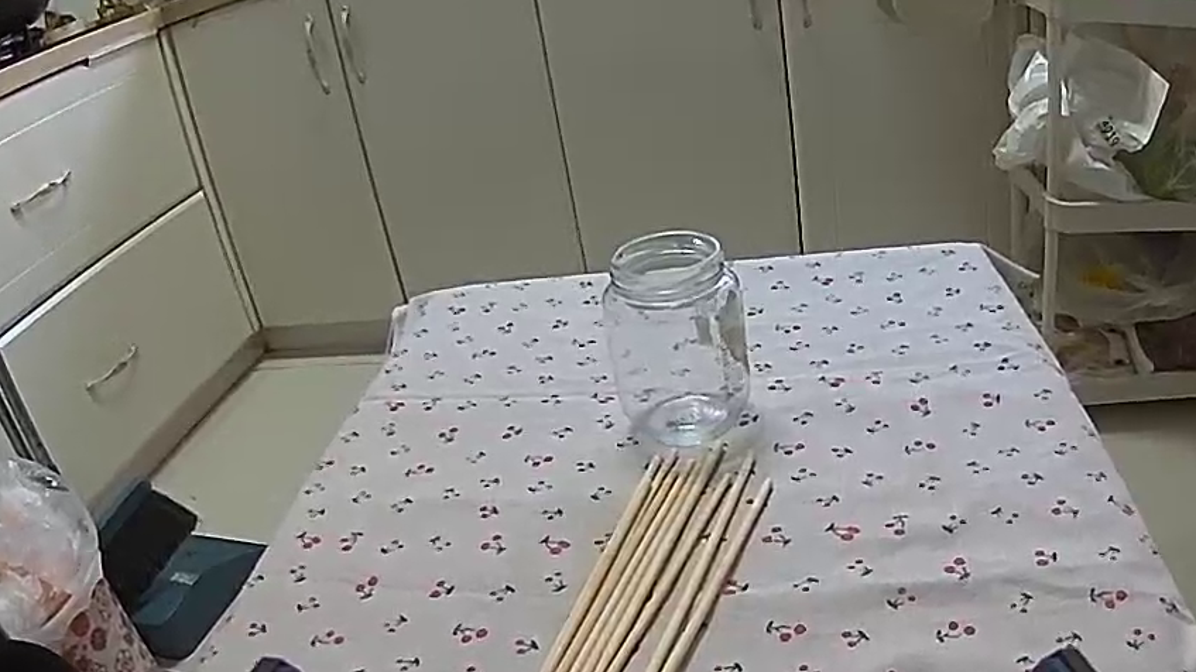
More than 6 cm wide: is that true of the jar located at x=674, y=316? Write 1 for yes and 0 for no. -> 1
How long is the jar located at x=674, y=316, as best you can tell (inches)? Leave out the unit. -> 5.2
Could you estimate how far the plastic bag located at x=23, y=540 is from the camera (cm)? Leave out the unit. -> 73.6
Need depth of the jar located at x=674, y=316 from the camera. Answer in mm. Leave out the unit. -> 495
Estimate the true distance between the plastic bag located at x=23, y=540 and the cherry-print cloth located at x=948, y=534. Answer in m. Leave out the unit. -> 0.890
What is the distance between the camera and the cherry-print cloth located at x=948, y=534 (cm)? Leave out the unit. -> 44.0
